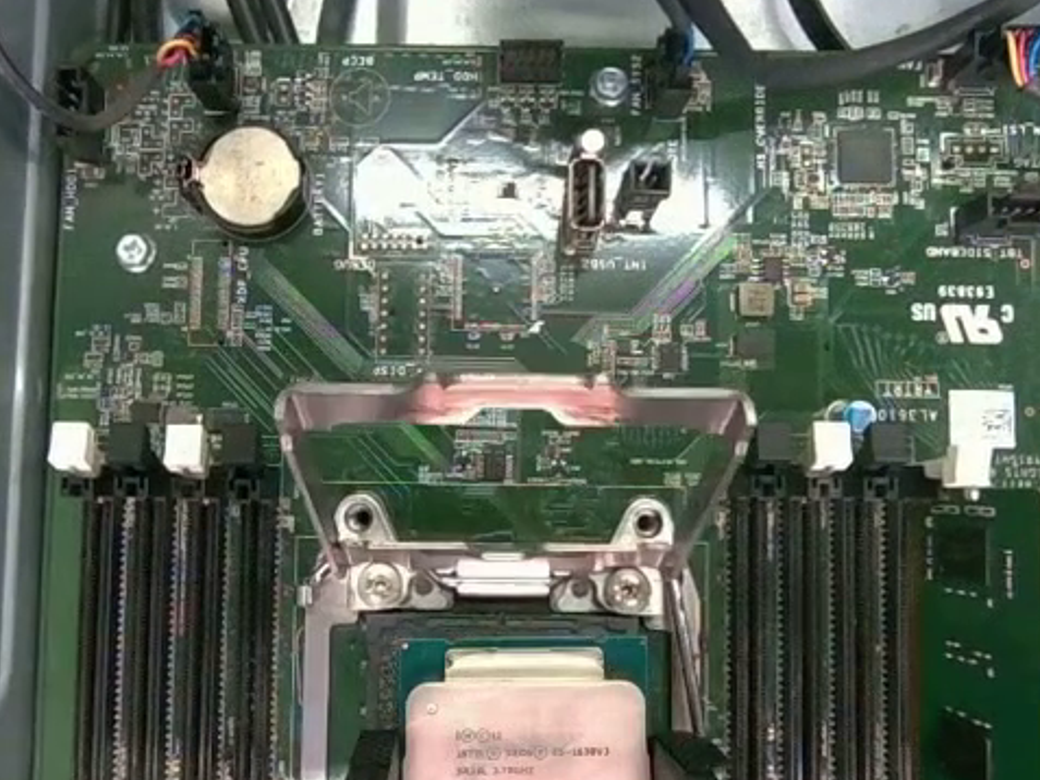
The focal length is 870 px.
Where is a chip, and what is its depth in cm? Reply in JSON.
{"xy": [864, 147], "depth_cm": 17.3}
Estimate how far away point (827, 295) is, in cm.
17.2
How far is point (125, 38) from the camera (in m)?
0.19
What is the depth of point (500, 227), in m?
0.17
